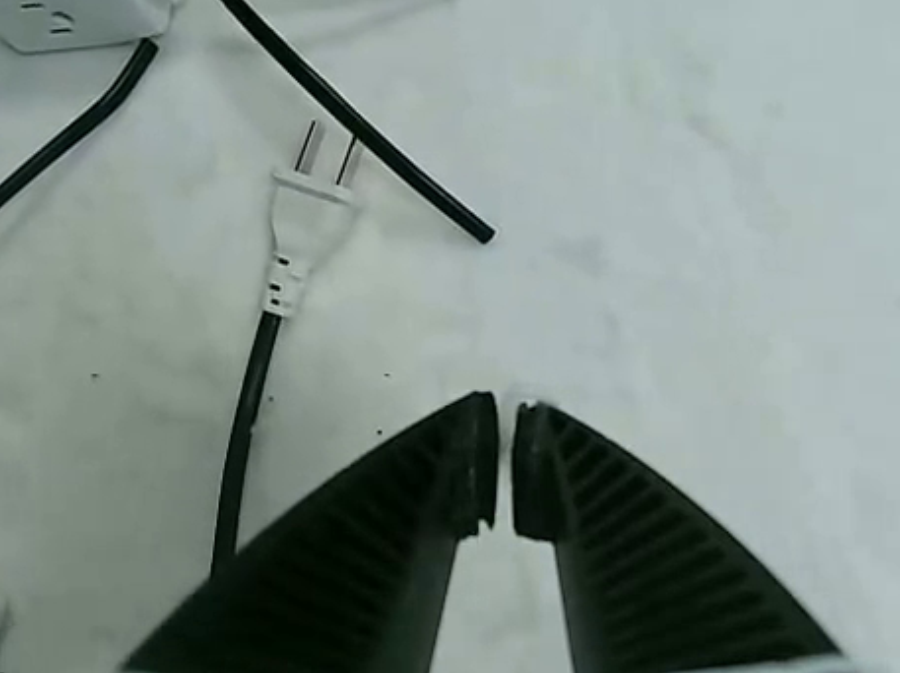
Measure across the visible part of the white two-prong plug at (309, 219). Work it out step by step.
True size: about 2.1 cm
Edge pixels: (273, 217), (351, 223)
Size in the image = sqrt((351 - 273)^2 + (223 - 217)^2) = 78 px
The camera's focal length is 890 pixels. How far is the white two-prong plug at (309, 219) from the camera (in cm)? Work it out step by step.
Depth = focal length * true size / size in the image = 890 * 2.1 / 78 = 24.0 cm
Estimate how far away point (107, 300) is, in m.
0.247
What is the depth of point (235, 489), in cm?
23.0
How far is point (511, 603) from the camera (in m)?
0.220
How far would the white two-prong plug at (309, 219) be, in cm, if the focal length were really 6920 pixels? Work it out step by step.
Depth = focal length * true size / size in the image = 6920 * 2.1 / 78 = 186.3 cm
